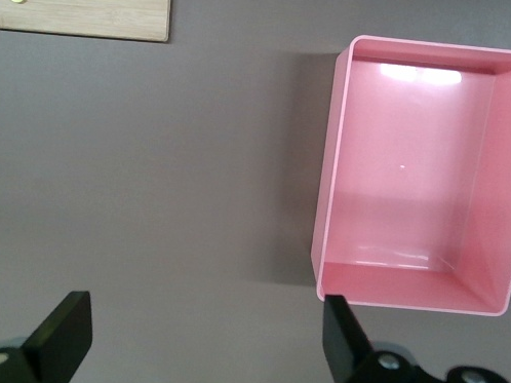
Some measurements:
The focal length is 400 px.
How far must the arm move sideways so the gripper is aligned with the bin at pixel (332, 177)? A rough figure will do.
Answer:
Close to 125 millimeters to the right.
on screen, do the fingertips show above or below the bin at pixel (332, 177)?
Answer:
The fingertips appear below the bin at pixel (332, 177) in the image.
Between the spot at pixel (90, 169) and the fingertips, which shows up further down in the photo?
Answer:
The fingertips are further down in the photo.
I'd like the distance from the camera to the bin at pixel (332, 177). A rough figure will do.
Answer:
I'd say 464 millimeters.
